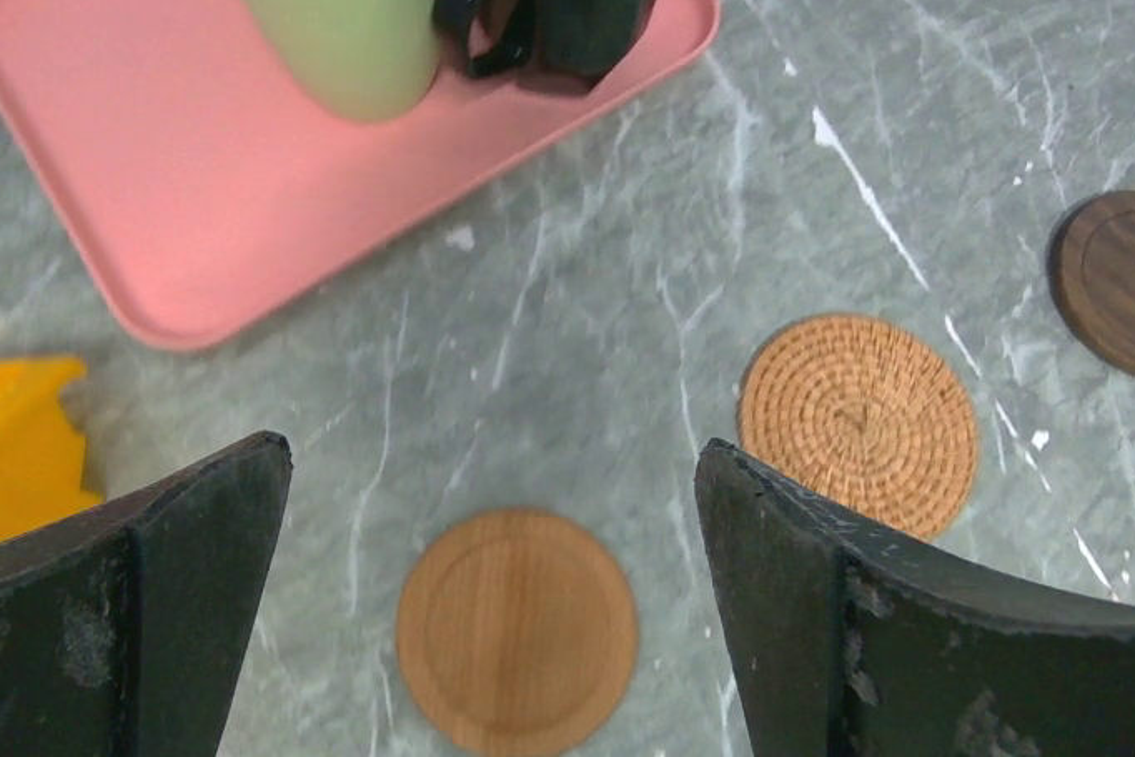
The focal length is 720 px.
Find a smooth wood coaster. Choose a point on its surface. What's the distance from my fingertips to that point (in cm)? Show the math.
Where the fingertips would meet: at (487, 446), depth ≈ 14.9 cm
Smooth wood coaster: at (516, 611), depth ≈ 27.0 cm
Forward = object depth - fingertip depth = 27.0 - 14.9 = 12.1 cm
Right of the fingertips ≈ 0.6 cm
Down from the fingertips ≈ 7.6 cm
Distance = √(forward² + right² + down²) = √(12.1² + 0.6² + 7.6²) = 14.3 cm
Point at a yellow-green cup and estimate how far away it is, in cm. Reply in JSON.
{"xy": [340, 9], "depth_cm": 24.2}
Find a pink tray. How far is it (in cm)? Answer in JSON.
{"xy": [222, 192], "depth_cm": 31.6}
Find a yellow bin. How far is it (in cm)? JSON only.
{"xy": [7, 458], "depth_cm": 22.6}
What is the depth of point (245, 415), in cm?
29.3
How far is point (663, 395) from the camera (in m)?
0.300
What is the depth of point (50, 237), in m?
0.312
